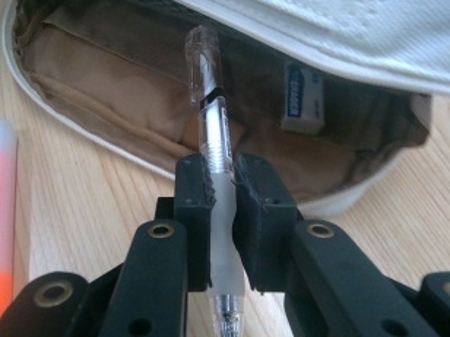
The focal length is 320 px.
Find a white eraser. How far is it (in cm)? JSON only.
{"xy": [303, 113], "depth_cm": 14.7}
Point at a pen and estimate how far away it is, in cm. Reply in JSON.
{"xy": [225, 291], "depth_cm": 8.5}
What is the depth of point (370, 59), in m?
0.087
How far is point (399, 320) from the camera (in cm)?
4.6
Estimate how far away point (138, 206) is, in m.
0.150
